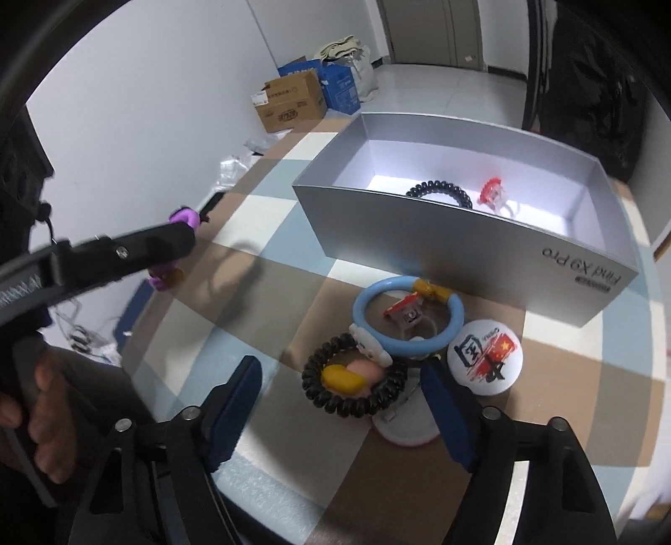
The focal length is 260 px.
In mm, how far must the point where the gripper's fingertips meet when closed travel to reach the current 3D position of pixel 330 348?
11

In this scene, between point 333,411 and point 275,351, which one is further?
point 275,351

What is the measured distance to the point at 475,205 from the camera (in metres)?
0.17

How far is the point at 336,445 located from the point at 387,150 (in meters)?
0.20

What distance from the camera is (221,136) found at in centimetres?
84.1

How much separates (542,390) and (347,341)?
0.369ft

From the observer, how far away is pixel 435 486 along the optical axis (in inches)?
3.65

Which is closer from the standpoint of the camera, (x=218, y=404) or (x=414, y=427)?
(x=218, y=404)

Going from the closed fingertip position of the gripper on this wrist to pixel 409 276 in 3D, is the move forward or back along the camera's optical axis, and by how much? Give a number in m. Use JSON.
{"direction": "forward", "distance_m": 0.022}

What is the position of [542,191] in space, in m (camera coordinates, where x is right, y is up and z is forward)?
(0.147, 0.074, 0.138)

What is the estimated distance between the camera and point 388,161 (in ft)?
0.62

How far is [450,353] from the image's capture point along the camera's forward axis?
0.396ft

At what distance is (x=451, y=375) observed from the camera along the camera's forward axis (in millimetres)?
90

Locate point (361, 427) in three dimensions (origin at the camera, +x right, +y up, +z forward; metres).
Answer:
(0.009, -0.069, 0.118)

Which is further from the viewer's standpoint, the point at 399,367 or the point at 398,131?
the point at 398,131

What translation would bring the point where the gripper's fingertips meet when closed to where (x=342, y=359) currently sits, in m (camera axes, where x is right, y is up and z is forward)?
(-0.002, 0.000, 0.008)

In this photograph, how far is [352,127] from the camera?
0.512 feet

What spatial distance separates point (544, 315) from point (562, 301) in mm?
19

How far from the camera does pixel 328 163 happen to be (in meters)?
0.15

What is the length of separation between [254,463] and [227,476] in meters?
0.02

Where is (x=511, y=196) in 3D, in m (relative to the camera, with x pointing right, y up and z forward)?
(0.129, 0.072, 0.158)

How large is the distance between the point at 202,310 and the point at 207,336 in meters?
0.03

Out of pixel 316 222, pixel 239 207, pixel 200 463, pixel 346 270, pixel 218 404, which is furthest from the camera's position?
pixel 239 207

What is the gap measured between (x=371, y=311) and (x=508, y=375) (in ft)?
0.28

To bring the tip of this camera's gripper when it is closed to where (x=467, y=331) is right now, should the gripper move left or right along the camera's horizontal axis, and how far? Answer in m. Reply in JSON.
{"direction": "right", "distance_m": 0.064}

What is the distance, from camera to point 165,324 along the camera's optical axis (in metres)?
0.18

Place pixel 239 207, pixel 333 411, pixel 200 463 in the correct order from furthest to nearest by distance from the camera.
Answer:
pixel 239 207
pixel 333 411
pixel 200 463
